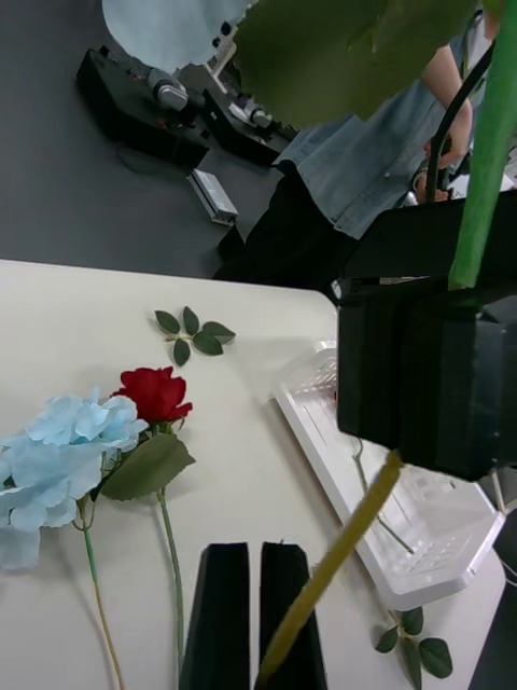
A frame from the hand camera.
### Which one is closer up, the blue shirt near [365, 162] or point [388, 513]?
Point [388, 513]

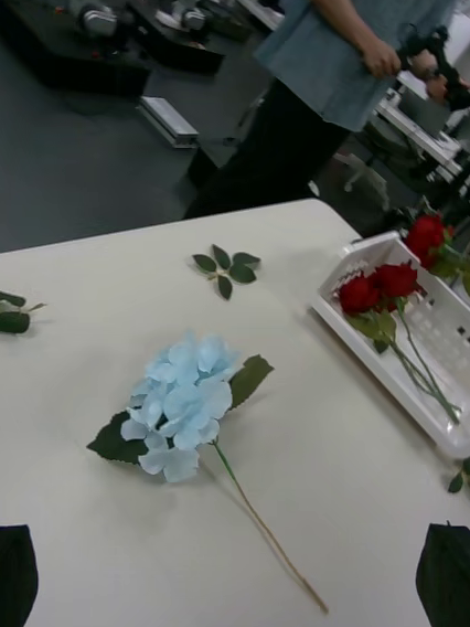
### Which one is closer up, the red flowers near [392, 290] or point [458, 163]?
The red flowers near [392, 290]

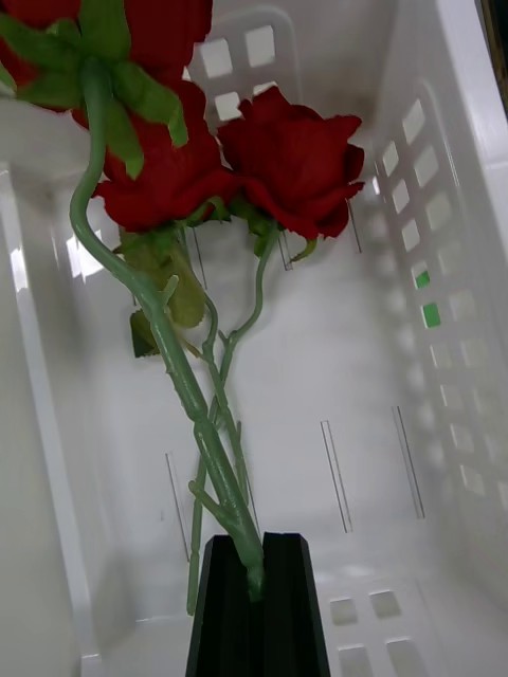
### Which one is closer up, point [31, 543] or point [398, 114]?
Point [398, 114]

